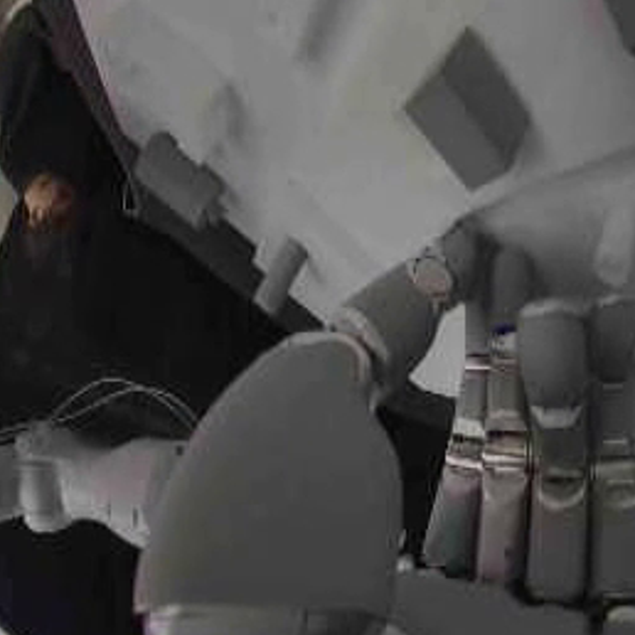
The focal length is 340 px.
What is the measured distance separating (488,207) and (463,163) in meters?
0.05

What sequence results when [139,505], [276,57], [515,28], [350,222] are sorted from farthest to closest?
[139,505], [350,222], [276,57], [515,28]

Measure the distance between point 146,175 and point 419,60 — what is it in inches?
8.34

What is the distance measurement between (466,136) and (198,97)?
131mm

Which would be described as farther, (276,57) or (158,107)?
(158,107)

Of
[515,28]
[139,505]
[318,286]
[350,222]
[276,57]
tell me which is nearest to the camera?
[515,28]

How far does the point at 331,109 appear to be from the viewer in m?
0.12

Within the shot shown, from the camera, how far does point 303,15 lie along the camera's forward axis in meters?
0.08

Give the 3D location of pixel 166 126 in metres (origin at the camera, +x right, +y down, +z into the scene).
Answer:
(-0.110, -0.108, 0.221)

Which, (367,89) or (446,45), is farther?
(367,89)

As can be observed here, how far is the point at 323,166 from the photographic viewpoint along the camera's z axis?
147 millimetres

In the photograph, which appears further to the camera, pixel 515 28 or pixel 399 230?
pixel 399 230

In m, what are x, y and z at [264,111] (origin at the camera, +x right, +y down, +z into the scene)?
(-0.026, -0.072, 0.142)

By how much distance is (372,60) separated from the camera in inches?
3.28

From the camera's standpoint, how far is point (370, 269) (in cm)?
18.3

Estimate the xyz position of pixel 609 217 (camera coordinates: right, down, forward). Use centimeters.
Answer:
(7.1, -2.4, 6.2)

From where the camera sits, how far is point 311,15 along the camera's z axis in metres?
0.08

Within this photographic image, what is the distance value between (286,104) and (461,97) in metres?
0.09

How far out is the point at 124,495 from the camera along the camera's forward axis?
35.4cm

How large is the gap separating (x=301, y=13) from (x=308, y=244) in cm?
11.4

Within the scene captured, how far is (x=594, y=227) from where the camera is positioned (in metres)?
0.07

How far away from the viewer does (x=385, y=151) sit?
0.365 feet

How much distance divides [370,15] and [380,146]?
4.0 cm
